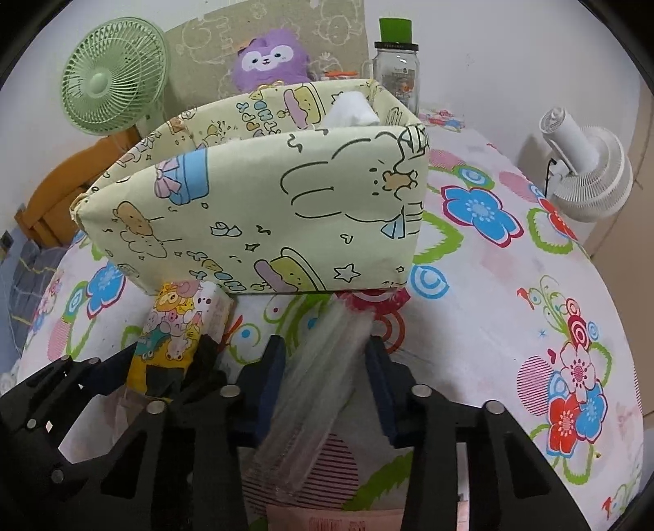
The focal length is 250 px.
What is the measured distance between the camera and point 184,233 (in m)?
0.104

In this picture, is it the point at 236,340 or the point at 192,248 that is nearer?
the point at 192,248

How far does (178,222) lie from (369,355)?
104mm

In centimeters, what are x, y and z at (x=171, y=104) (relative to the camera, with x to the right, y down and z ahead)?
(-34.6, -39.7, 38.5)

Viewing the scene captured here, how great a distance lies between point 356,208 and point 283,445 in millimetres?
112

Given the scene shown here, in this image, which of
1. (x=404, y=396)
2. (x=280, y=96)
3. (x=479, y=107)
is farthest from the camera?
(x=479, y=107)

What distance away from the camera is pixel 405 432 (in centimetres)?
6.2

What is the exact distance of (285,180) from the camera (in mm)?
84

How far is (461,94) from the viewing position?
1.263 ft

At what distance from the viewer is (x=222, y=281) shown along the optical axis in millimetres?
138

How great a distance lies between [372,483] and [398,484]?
0.040ft

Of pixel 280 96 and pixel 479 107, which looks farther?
pixel 479 107

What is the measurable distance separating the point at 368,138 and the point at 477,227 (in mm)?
148

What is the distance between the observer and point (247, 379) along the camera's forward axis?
0.277 feet

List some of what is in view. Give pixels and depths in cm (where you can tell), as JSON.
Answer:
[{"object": "white fan", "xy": [589, 172]}, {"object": "pink packet", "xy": [339, 519]}, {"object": "clear plastic pack", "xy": [343, 327]}, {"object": "bin", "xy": [266, 204], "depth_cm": 9.3}, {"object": "green lid", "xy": [396, 30]}]

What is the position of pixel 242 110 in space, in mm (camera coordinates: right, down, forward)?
(-73, -150, 178)

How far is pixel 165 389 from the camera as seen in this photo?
3.87 inches

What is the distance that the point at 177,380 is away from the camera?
10.1cm
